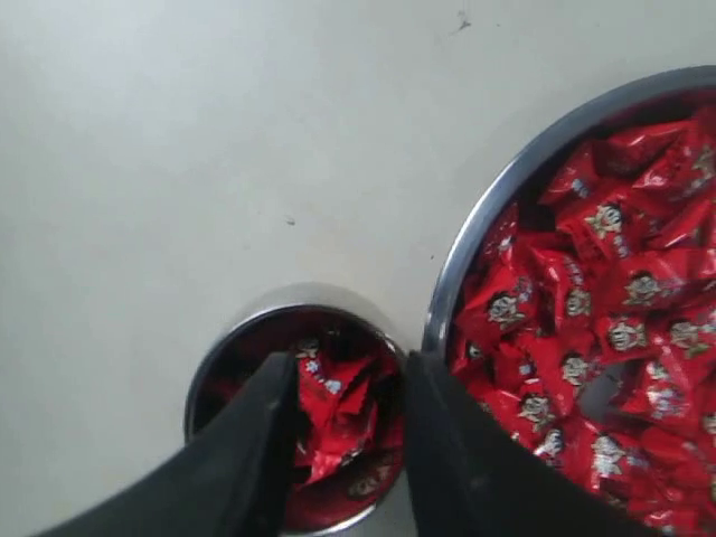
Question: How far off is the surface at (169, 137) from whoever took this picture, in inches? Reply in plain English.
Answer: The surface at (169, 137) appears at a camera distance of 9 in.

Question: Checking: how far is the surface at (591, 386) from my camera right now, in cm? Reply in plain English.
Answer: Along the camera's viewing axis, the surface at (591, 386) is 24 cm out.

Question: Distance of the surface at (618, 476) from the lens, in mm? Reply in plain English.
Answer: The surface at (618, 476) sits 223 mm from the camera.

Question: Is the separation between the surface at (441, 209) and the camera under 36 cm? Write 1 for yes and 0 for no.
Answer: 1

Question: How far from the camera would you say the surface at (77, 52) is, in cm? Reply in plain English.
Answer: Seen from the camera, the surface at (77, 52) lies at a depth of 23 cm.

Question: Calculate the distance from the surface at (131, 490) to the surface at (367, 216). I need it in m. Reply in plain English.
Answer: The straight-line distance between the surface at (131, 490) and the surface at (367, 216) is 0.18 m.

